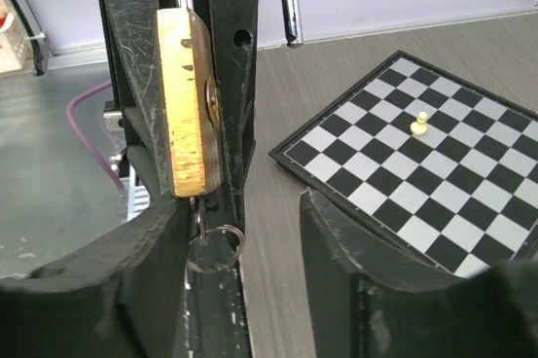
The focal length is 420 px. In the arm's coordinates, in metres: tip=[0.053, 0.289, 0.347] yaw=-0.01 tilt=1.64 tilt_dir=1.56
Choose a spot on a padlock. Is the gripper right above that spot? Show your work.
Padlock: at (182, 34)
Where the gripper would land: (245, 209)
Error right in the picture: about -0.011 m
Error up in the picture: about 0.007 m
Picture right, in the arm's axes = (cos(yaw), sin(yaw)) = (cos(-0.01), sin(-0.01)) = (1.000, -0.010)
Picture up, in the arm's axes = (-sin(yaw), cos(yaw)) = (0.010, 1.000)
Move = error right * picture right + error up * picture up = -0.011 * (1.000, -0.010) + 0.007 * (0.010, 1.000) = (-0.011, 0.007) m
Target = tip + move = (0.053, 0.289) + (-0.011, 0.007) = (0.042, 0.296) m
Distance to move = sqrt((-0.011)^2 + 0.007^2) = 0.013 m
Lined up (within 0.02 m)? 0.013 < 0.02, so yes
